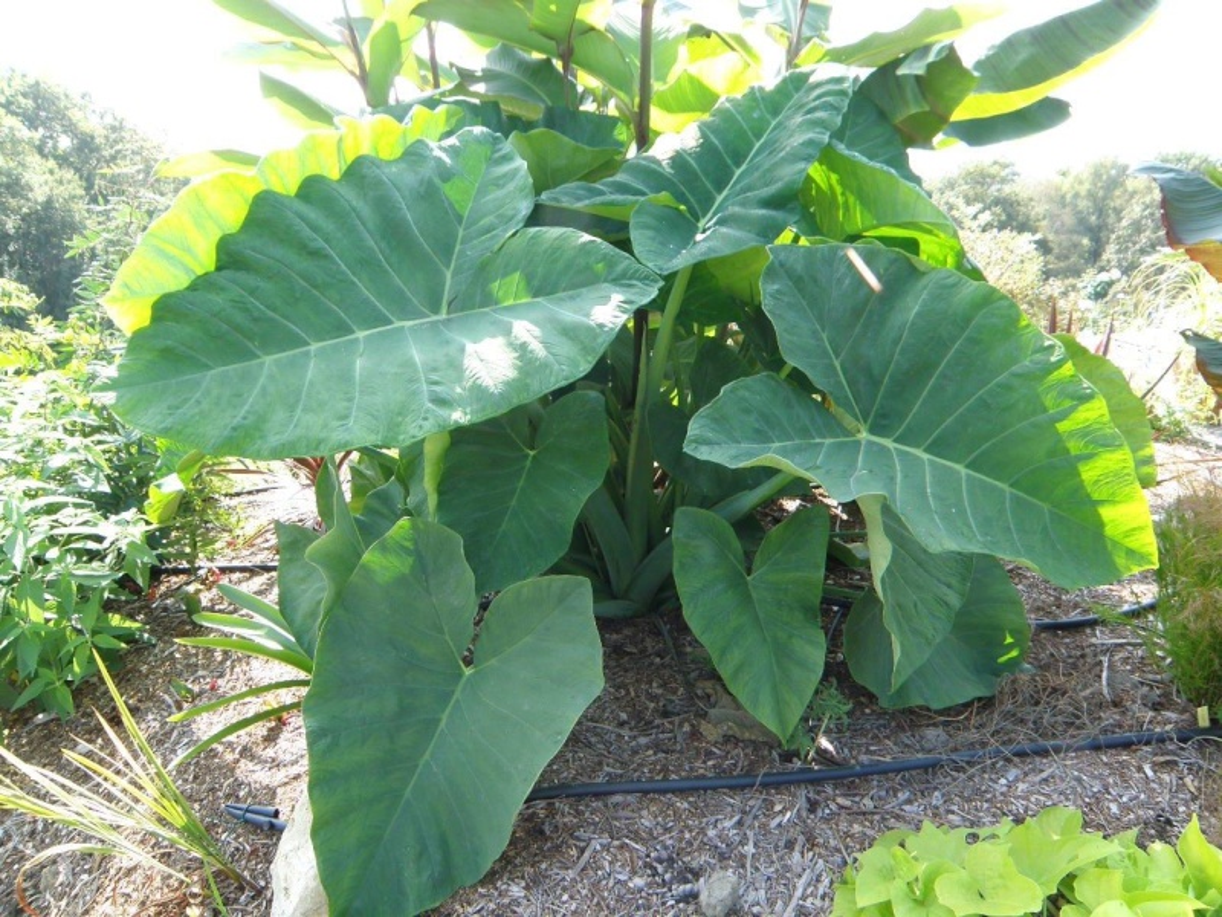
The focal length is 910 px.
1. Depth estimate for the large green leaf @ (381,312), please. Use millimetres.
1277 mm.
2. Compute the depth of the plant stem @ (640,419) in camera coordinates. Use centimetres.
That's 163.5 cm.
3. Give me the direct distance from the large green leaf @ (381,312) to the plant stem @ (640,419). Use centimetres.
About 53.5 cm apart.
